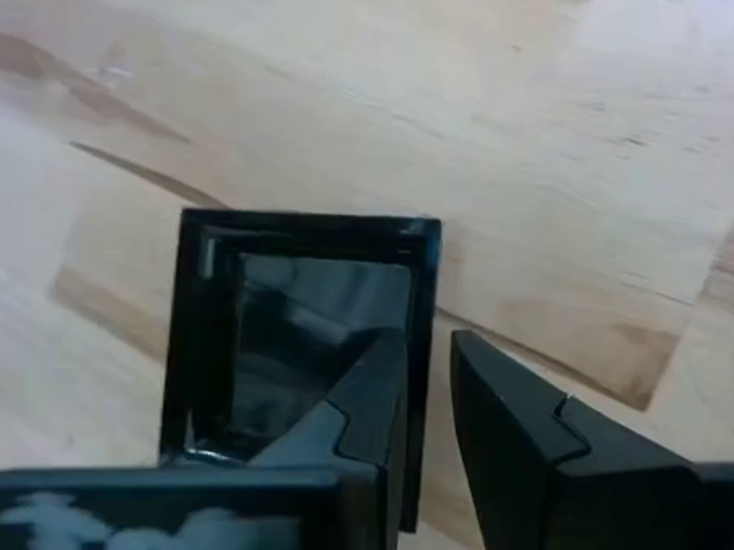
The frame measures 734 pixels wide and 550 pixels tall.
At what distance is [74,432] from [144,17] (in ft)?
0.392

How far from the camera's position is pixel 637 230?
105 mm

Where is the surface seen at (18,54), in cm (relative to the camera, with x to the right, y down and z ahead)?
(-10.8, -6.8, 16.6)

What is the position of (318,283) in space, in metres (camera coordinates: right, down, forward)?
(-0.011, 0.002, 0.123)

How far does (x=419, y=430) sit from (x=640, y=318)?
51mm

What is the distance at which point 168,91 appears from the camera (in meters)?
0.146

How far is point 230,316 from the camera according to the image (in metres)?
0.130

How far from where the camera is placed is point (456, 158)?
4.67 inches

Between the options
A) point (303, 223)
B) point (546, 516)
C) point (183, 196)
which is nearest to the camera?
point (546, 516)

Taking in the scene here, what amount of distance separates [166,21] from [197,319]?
85 millimetres

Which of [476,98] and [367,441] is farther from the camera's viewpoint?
[476,98]

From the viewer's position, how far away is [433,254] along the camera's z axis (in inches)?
4.53

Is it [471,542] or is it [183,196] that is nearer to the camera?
[471,542]

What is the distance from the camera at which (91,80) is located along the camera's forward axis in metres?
0.155

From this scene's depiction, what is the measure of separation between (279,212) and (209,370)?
0.134ft

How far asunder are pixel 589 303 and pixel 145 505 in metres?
0.095

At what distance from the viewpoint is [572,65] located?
0.111m

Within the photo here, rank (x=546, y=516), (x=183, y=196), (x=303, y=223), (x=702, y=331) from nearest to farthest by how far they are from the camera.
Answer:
(x=546, y=516) → (x=702, y=331) → (x=303, y=223) → (x=183, y=196)

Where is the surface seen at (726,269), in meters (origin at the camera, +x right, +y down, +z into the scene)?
(0.070, -0.001, 0.100)

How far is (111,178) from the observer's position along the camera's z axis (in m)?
0.152

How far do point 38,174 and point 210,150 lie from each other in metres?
0.061

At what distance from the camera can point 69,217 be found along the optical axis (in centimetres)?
15.7

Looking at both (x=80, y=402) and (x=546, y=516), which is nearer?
(x=546, y=516)
